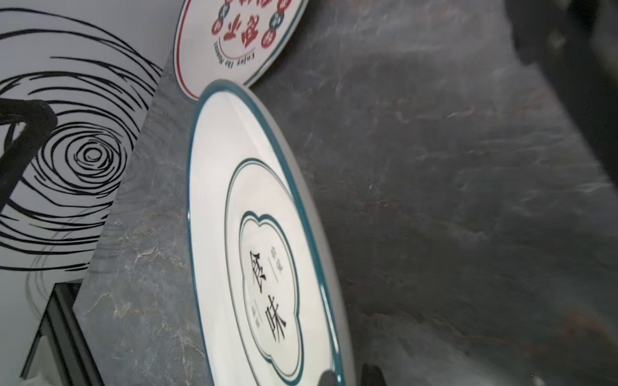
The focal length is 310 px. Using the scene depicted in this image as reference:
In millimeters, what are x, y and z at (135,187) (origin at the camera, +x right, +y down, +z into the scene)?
(-207, -5, 407)

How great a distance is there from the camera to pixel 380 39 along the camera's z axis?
21.5 centimetres

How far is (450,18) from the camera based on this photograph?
18.4 cm

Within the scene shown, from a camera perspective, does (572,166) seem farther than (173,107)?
No

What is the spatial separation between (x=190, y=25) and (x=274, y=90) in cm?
16.3

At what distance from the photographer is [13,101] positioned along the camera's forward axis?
212 mm

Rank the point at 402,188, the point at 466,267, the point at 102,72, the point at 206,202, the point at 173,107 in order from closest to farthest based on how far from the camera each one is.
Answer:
the point at 466,267 → the point at 402,188 → the point at 206,202 → the point at 173,107 → the point at 102,72

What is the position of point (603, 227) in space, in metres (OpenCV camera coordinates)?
(0.124, 0.013, 0.113)

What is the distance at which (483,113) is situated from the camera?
0.517 ft

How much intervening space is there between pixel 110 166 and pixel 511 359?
0.534 metres

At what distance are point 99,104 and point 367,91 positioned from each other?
16.03 inches

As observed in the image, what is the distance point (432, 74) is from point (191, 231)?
0.620 ft

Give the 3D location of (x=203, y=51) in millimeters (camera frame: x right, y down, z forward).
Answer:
(-109, -140, 355)

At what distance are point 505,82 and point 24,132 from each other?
280 mm

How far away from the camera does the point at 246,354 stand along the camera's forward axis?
0.185 m

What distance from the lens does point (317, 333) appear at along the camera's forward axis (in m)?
0.121

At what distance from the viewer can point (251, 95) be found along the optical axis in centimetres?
11.8

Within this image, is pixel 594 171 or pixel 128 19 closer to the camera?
pixel 594 171

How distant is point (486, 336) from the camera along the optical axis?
0.132 m

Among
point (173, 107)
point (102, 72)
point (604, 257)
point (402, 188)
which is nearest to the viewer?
point (604, 257)

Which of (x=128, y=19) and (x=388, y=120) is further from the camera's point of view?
(x=128, y=19)

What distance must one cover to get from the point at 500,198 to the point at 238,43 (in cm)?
27.6

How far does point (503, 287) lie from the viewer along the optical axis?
5.22 inches
